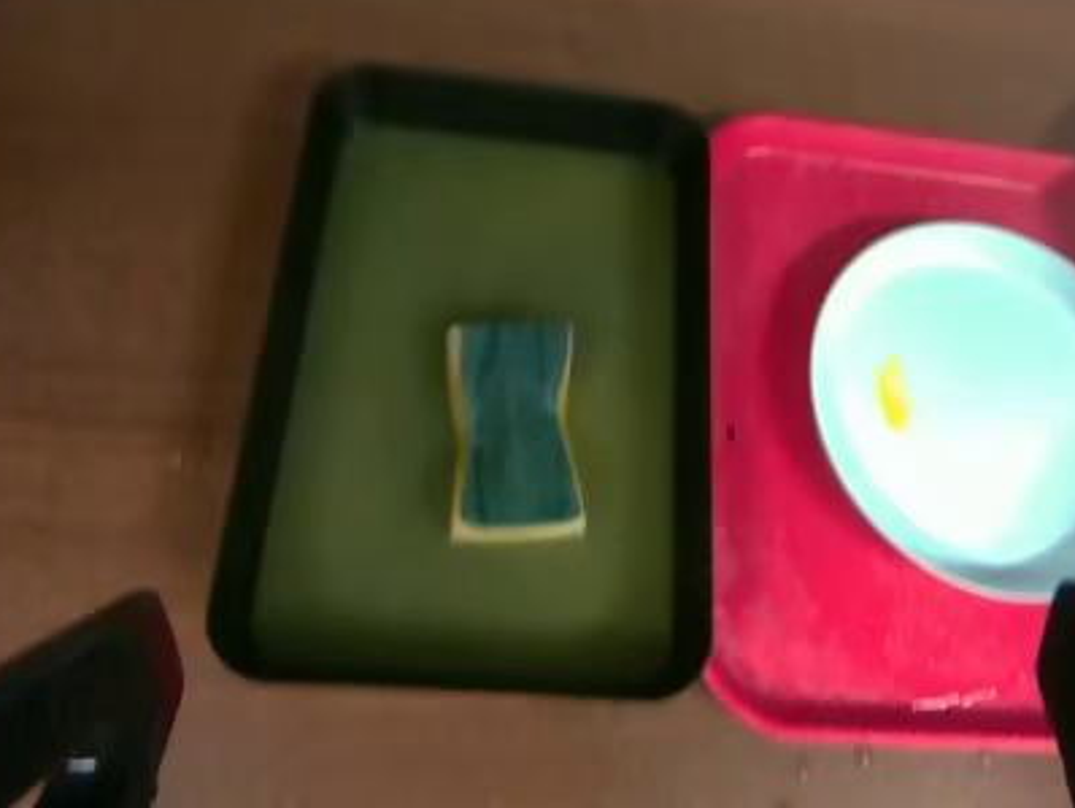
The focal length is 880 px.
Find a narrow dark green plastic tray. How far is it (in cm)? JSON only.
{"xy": [544, 120], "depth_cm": 44.0}
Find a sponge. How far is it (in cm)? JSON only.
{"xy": [509, 358], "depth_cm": 38.0}
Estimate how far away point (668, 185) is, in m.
0.456
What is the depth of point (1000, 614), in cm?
40.3
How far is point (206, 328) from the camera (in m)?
0.391
